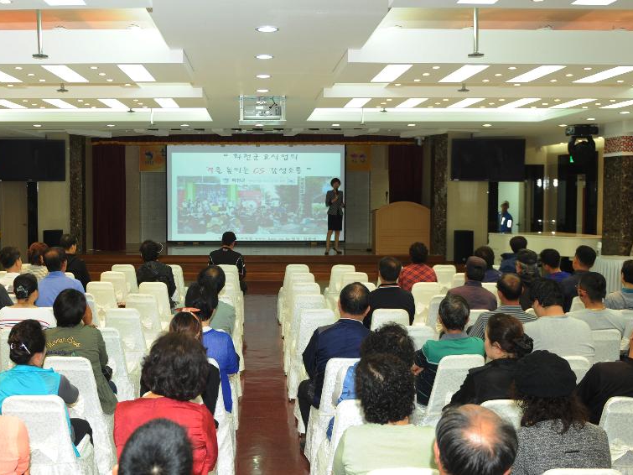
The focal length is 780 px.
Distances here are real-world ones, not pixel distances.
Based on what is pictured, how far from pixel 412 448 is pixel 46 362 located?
7.33 feet

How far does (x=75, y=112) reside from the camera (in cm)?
1452

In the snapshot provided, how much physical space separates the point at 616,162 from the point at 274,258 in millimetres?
7102

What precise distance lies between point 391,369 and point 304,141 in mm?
15432

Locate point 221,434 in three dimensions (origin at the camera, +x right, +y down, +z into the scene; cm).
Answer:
(-53, 110, 440)

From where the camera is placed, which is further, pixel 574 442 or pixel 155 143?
pixel 155 143

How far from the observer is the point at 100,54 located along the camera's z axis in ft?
25.9

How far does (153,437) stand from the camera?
5.88 ft

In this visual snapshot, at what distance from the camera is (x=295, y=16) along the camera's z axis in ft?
20.6

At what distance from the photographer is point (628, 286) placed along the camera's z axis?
6.92m

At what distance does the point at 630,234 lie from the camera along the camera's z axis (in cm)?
1463

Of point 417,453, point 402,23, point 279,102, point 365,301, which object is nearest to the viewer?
point 417,453

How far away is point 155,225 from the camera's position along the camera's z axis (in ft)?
67.8

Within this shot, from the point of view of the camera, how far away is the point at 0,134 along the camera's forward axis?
17107mm

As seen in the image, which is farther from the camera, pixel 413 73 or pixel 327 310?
pixel 413 73

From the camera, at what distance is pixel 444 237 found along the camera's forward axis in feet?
58.7

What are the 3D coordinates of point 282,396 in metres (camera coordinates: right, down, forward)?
(-0.30, 1.42, 7.03)

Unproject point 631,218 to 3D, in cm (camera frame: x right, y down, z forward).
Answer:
(587, -35, 1458)

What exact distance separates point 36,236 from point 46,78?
1020cm

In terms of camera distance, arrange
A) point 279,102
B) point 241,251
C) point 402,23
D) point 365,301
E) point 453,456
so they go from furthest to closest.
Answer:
point 241,251
point 279,102
point 402,23
point 365,301
point 453,456

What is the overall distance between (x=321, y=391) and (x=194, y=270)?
12231 mm

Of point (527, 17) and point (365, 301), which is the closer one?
point (365, 301)

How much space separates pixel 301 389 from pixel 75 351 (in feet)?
5.07
